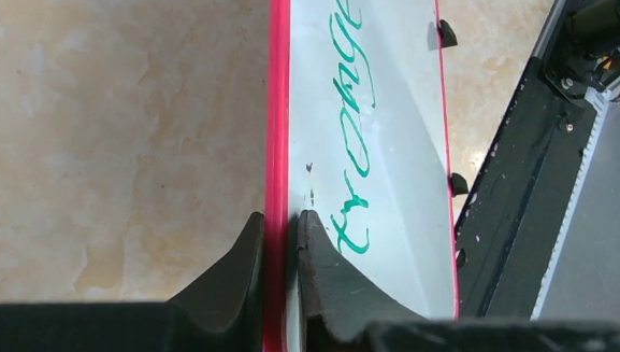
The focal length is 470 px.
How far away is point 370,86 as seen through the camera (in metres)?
0.225

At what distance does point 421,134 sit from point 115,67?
8.82 inches

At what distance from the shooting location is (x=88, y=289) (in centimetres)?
30.2

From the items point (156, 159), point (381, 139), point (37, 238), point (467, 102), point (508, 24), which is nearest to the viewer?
point (381, 139)

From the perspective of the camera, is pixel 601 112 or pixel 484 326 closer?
pixel 484 326

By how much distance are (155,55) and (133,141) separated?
0.070m

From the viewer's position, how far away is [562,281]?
51.0 centimetres

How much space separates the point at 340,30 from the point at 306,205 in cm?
8.4

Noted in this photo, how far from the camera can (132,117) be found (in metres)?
0.332

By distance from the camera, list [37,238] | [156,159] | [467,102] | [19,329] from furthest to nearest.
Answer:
1. [467,102]
2. [156,159]
3. [37,238]
4. [19,329]

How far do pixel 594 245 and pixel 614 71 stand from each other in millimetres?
228

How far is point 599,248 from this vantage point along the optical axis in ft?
1.793

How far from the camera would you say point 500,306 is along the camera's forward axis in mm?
461

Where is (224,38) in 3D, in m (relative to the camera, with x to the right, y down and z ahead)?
(-0.071, -0.113, 0.375)

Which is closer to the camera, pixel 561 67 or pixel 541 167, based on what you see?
pixel 541 167

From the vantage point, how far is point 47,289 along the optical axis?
0.291 metres

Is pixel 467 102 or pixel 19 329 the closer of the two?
pixel 19 329

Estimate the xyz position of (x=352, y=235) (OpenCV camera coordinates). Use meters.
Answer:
(0.017, 0.023, 0.188)

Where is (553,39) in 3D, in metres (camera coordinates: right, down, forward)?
(0.297, -0.167, 0.575)

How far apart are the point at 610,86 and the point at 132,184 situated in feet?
1.938

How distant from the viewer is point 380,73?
0.245m

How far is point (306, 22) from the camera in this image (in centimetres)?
16.6

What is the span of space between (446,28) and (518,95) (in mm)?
141
